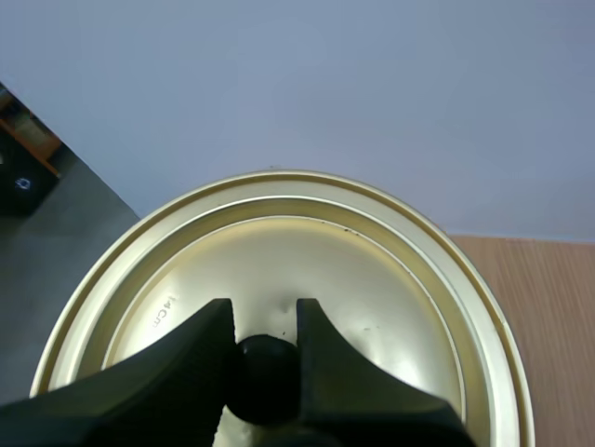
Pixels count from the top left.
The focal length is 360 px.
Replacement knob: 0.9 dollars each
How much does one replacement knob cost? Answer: One replacement knob costs 0.9 dollars.
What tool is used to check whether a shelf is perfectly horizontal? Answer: A spirit level
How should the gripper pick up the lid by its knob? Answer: Close the fingers gently around the black knob and lift straight up, keeping the lid level.
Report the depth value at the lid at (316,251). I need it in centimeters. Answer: The lid at (316,251) appears at a camera distance of 15.4 centimetres.
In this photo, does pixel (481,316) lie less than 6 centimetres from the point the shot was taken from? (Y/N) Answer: N
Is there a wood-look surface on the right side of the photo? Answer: Yes, there is a brown wood-look surface on the right.
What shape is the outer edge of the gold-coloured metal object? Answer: Its outer edge is round, like a circle.
